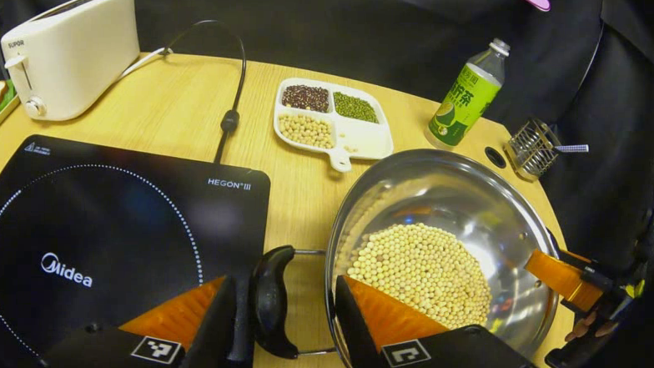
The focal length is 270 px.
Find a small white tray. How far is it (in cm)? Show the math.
Location: (362, 136)
Endpoints: (273, 113), (392, 139)
Size in the image = √((392 − 273)² + (139 − 113)²) = 122 px
Actual size ≈ 15.4 cm
Depth = focal length × actual size / size in the image = 270 × 15.4 / 122 = 34.1 cm
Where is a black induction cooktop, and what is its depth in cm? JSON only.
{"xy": [114, 225], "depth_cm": 14.8}
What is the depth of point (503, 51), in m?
0.225
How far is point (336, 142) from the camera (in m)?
0.292
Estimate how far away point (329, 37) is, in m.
0.485
